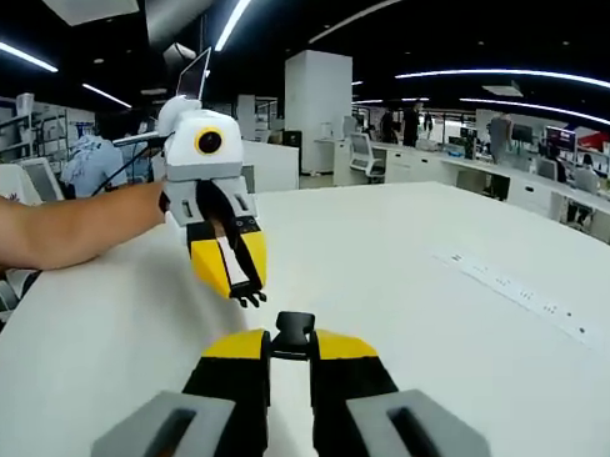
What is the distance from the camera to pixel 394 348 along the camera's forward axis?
19.7 cm

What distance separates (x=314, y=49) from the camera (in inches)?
165.86

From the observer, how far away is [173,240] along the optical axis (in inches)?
15.17

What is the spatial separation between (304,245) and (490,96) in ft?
18.11

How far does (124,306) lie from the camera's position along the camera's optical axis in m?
0.22

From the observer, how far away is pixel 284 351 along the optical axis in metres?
0.12

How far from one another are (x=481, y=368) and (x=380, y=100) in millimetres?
5793

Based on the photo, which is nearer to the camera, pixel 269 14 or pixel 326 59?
pixel 269 14

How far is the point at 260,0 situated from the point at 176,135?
3.74m

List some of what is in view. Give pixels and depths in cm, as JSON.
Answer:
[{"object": "prongs", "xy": [251, 296], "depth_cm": 18.3}, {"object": "power strip", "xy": [510, 289], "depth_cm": 26.1}]

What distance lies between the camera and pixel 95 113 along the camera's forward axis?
4.14 m

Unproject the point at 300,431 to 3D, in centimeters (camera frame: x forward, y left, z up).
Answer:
(12.8, 0.1, -12.7)

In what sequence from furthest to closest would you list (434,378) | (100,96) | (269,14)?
1. (100,96)
2. (269,14)
3. (434,378)

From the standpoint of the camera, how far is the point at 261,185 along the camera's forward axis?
2.14m

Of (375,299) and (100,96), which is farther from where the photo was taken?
(100,96)

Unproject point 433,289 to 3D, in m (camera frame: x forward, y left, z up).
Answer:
(0.278, -0.151, -0.072)

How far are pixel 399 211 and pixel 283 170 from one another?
170.2 centimetres

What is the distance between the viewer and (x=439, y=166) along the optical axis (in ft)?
7.70
